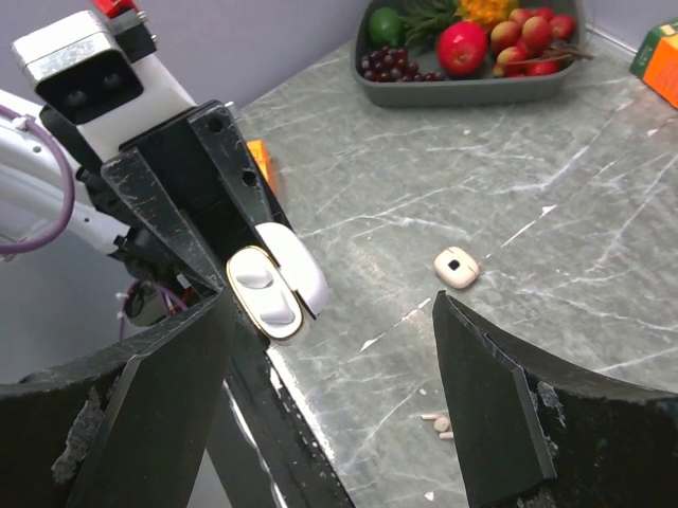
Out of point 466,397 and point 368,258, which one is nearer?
point 466,397

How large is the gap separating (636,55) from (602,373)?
48.0cm

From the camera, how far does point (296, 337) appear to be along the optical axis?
19.9 centimetres

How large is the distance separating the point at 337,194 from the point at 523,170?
274mm

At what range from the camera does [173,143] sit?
226mm

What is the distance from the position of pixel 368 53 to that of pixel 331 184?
0.261 meters

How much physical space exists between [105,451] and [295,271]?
0.125 m

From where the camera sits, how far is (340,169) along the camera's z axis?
2.179 feet

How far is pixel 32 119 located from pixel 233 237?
22.1cm

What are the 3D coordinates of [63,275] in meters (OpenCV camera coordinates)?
(-0.465, 0.039, 0.677)

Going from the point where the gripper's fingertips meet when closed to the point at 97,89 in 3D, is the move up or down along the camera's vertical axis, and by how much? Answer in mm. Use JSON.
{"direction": "up", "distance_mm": 97}

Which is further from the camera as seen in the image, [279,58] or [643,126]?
[279,58]

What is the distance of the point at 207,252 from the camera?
0.218 meters

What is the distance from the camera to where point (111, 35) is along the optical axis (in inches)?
7.49

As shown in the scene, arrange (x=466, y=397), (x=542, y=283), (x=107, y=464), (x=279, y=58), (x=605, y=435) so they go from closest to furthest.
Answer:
(x=605, y=435), (x=107, y=464), (x=466, y=397), (x=542, y=283), (x=279, y=58)

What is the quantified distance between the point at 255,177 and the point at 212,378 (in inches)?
5.15

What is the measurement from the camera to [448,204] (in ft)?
1.953

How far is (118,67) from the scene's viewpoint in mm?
194

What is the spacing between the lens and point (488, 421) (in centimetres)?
9.0

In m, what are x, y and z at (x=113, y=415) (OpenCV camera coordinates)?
(-0.042, 0.030, 0.075)

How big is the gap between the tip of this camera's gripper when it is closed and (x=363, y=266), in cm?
43.0

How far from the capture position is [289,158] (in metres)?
0.697

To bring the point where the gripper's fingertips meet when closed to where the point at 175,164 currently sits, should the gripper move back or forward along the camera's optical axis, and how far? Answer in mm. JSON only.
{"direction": "forward", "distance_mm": 81}

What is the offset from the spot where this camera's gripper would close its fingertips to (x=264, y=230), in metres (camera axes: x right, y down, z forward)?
(-0.035, -0.029, 0.057)

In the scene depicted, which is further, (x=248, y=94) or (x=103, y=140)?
(x=248, y=94)

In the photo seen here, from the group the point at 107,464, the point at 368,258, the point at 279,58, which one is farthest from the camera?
the point at 279,58

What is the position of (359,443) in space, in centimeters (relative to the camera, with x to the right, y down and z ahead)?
(1.5, 22.0, 47.5)
